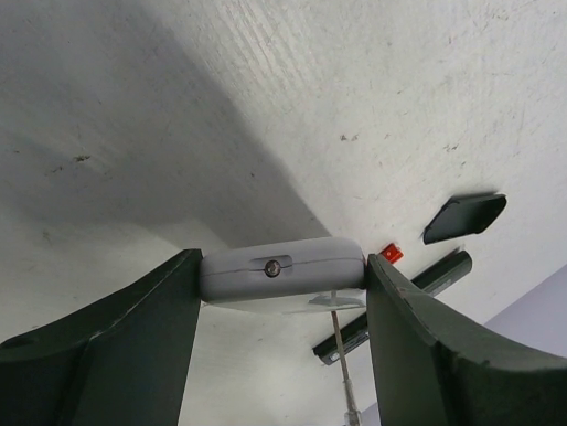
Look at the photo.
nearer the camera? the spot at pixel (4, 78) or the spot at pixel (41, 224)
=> The spot at pixel (4, 78)
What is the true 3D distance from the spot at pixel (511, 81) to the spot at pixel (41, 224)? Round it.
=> 21 centimeters
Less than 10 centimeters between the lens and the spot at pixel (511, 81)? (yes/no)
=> No
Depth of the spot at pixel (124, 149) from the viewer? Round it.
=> 13 centimeters
